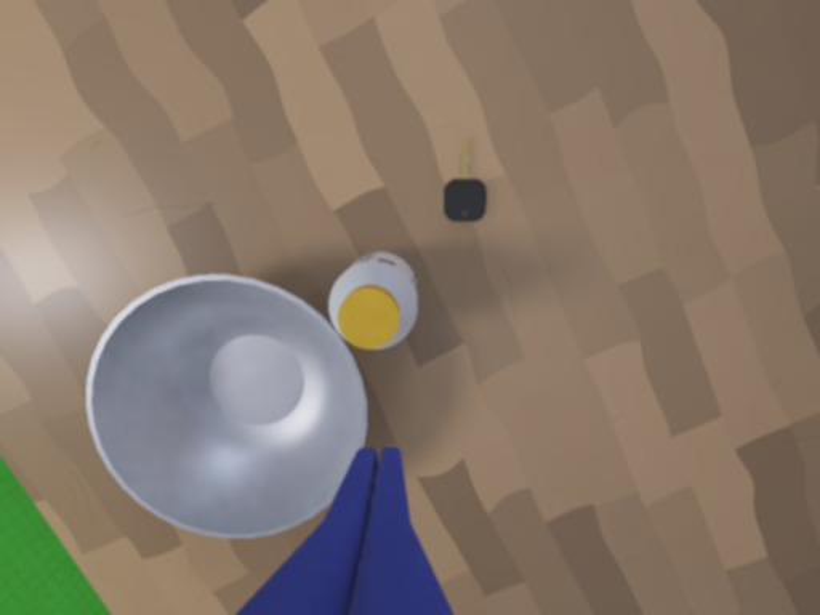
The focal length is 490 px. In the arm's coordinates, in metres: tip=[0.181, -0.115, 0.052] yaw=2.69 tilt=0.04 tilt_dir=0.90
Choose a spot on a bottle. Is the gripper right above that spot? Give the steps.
Bottle: at (373, 303)
Spot straight below the gripper: (395, 341)
Error right in the image ≈ -0.009 m
Error up in the image ≈ 0.026 m
Image right, in the arm's axes = (cos(yaw), sin(yaw)) = (cos(2.69), sin(2.69)) = (-0.900, 0.436)
Image up, in the arm's axes = (-sin(yaw), cos(yaw)) = (-0.436, -0.900)
Move = error right × image right + error up × image up = -0.009 × (-0.900, 0.436) + 0.026 × (-0.436, -0.900) = (-0.003, -0.027) m
Target = tip + move = (0.181, -0.115) + (-0.003, -0.027) = (0.178, -0.142) m
Length of the move = √((-0.003)² + (-0.027)²) = 0.027 m
Lined up (within 0.02 m)? 0.027 ≥ 0.02, so no
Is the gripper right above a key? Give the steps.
Key: at (465, 194)
Spot straight below the gripper: (395, 341)
Error right in the image ≈ 0.045 m
Error up in the image ≈ 0.079 m
Image right, in the arm's axes = (cos(yaw), sin(yaw)) = (cos(2.69), sin(2.69)) = (-0.900, 0.436)
Image up, in the arm's axes = (-sin(yaw), cos(yaw)) = (-0.436, -0.900)
Move = error right × image right + error up × image up = 0.045 × (-0.900, 0.436) + 0.079 × (-0.436, -0.900) = (-0.075, -0.051) m
Target = tip + move = (0.181, -0.115) + (-0.075, -0.051) = (0.106, -0.166) m
Length of the move = √((-0.075)² + (-0.051)²) = 0.091 m
Lined up (within 0.02 m)? 0.091 ≥ 0.02, so no
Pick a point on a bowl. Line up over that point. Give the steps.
Bowl: at (226, 405)
Spot straight below the gripper: (395, 341)
Error right in the image ≈ -0.124 m
Error up in the image ≈ -0.063 m
Image right, in the arm's axes = (cos(yaw), sin(yaw)) = (cos(2.69), sin(2.69)) = (-0.900, 0.436)
Image up, in the arm's axes = (-sin(yaw), cos(yaw)) = (-0.436, -0.900)
Move = error right × image right + error up × image up = -0.124 × (-0.900, 0.436) + (-0.063) × (-0.436, -0.900) = (0.139, 0.003) m
Target = tip + move = (0.181, -0.115) + (0.139, 0.003) = (0.320, -0.112) m
Length of the move = √(0.139² + 0.003²) = 0.139 m
Lined up before moving (within 0.02 m)? 0.139 ≥ 0.02, so no
